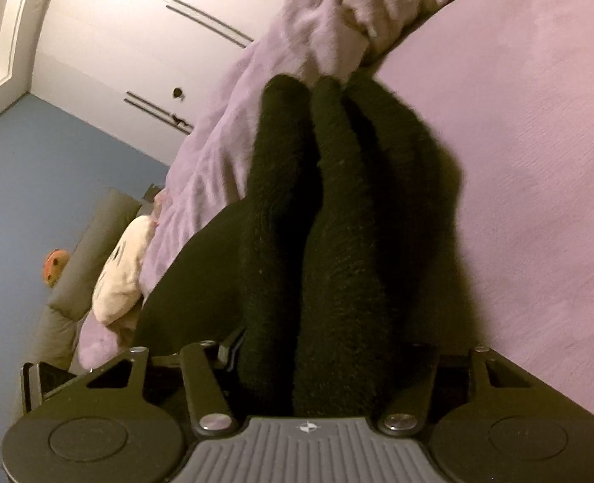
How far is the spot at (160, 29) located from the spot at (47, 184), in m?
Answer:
1.321
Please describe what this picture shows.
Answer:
A black gripper is positioned at a dark, fuzzy fabric item lying on pink bedding, with soft toys, a blue wall and pale cabinet doors in the tilted background.
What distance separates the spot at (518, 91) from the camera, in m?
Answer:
0.132
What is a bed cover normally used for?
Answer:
It is normally used to cover a bed and keep it warm, clean or neat.
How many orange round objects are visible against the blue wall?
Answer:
One orange object.
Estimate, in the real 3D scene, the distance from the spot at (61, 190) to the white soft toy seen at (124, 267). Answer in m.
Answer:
1.783
